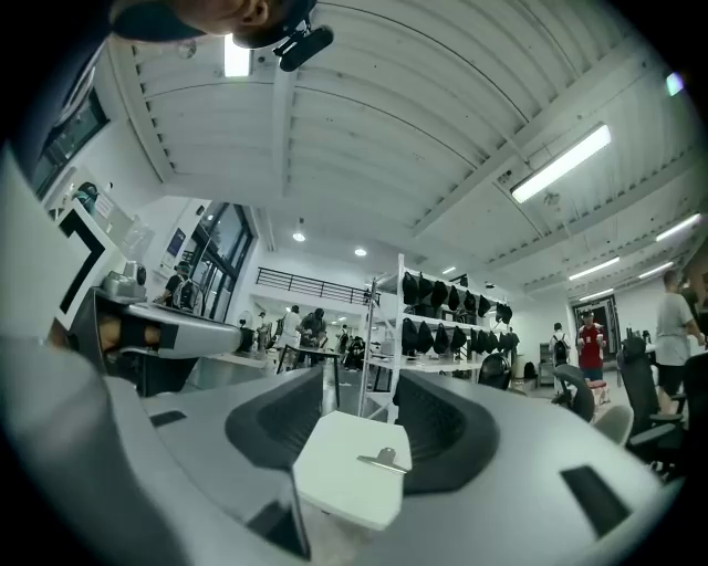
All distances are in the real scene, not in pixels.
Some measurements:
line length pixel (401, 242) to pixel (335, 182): 1.28m.
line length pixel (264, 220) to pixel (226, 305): 3.45m.
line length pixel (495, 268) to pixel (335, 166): 3.39m.
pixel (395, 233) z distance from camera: 2.44m.
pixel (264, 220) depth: 5.64m.
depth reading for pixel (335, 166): 1.63m.
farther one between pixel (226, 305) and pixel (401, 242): Pixel (226, 305).
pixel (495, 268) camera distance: 2.81m.
